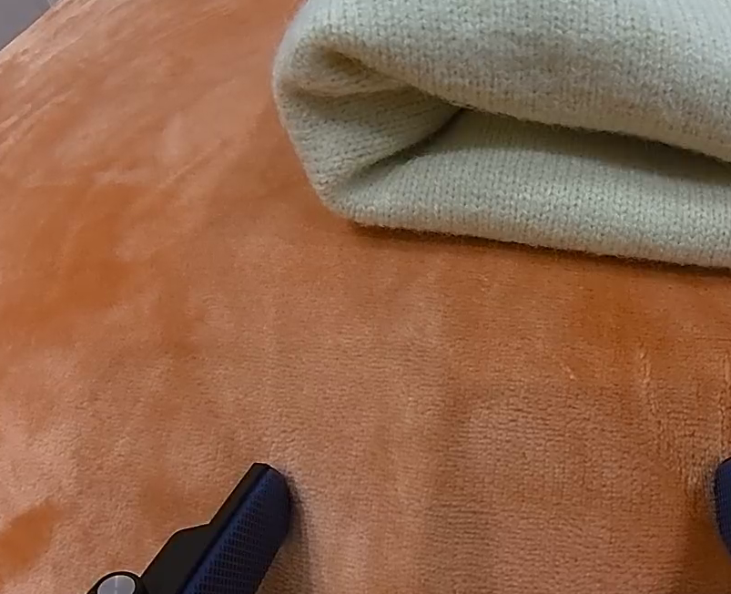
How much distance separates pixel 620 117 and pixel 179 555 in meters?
0.115

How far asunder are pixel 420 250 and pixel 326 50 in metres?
0.057

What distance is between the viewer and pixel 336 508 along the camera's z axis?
10.8cm

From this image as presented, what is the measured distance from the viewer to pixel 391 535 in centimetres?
10.2

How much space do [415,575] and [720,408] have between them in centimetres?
7.2

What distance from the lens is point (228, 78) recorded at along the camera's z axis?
0.224 metres

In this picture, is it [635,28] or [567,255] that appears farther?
[567,255]

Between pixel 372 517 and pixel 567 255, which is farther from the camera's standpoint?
pixel 567 255

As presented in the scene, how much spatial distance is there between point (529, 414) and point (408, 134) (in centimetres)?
7.0

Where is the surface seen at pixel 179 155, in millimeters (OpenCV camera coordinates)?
(-69, -50, 193)

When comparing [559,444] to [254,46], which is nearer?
[559,444]

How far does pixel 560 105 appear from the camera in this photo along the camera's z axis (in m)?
0.105

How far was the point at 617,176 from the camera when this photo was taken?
11.5 cm

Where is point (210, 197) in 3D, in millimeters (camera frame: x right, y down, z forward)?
(-50, -31, 173)

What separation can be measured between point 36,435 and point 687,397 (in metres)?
0.164

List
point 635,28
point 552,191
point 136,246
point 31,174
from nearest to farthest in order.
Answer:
point 635,28
point 552,191
point 136,246
point 31,174

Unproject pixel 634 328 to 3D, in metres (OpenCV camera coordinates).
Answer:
(0.059, 0.007, 0.114)

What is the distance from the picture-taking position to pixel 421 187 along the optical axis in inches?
5.04

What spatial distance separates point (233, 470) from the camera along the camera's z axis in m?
0.118

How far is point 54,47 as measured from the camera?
33.3 cm

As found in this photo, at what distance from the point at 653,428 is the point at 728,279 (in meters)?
0.045

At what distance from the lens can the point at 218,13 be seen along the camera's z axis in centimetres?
28.4

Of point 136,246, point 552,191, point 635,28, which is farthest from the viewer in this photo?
point 136,246
